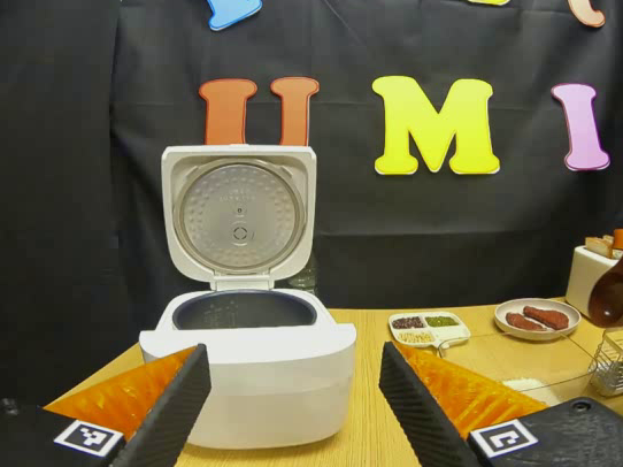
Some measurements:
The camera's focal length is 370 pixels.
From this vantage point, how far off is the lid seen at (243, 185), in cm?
roughly 52.1 centimeters
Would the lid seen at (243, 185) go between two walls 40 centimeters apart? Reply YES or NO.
YES
